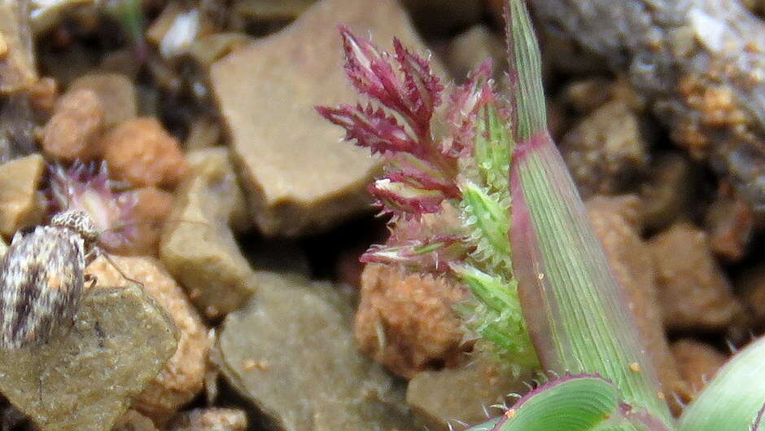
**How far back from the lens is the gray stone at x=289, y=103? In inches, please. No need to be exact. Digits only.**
3

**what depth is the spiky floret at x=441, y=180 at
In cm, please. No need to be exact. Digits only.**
7

